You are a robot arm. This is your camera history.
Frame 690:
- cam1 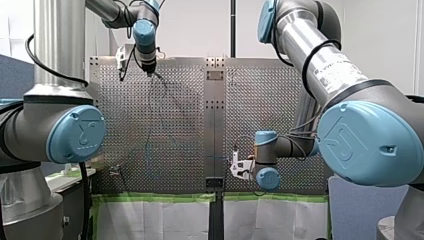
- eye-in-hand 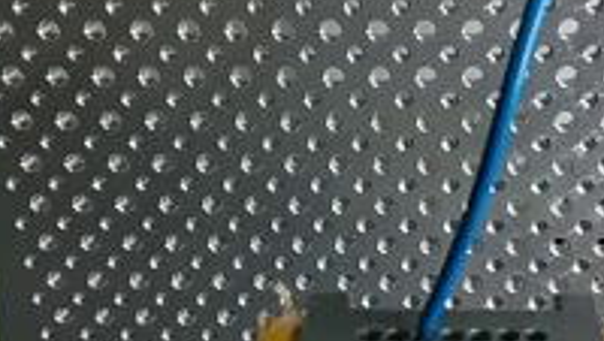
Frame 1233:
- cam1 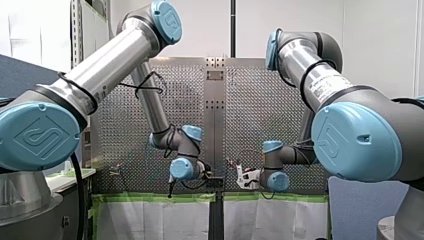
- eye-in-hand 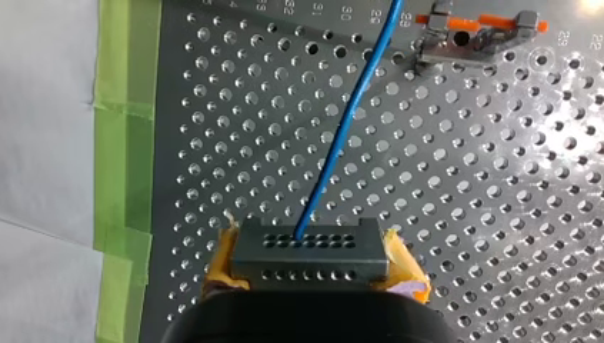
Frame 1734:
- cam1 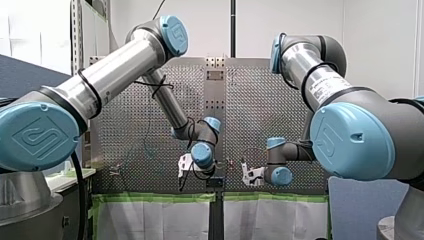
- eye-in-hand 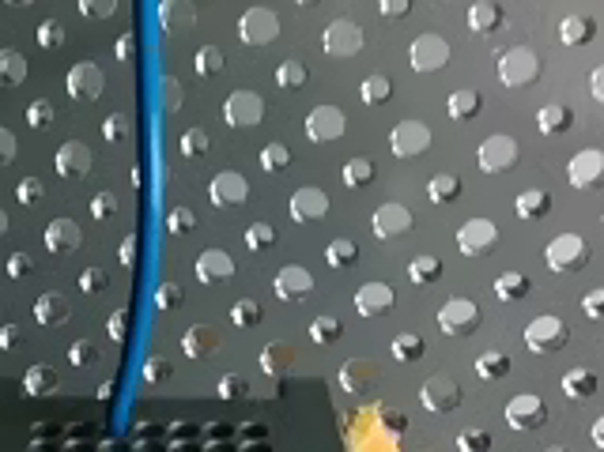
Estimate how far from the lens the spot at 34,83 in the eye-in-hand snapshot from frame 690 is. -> 42.3 cm.
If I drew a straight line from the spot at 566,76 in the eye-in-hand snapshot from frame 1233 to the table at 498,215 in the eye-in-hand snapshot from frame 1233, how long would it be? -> 10.0 cm.
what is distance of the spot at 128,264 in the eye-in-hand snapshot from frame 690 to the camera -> 44.9 cm.
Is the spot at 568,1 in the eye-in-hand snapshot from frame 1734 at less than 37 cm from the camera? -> Yes.
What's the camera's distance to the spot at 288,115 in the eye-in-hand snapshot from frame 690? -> 40.6 cm.
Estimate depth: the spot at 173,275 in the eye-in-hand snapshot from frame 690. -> 44.7 cm.
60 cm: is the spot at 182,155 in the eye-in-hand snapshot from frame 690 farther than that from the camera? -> No.
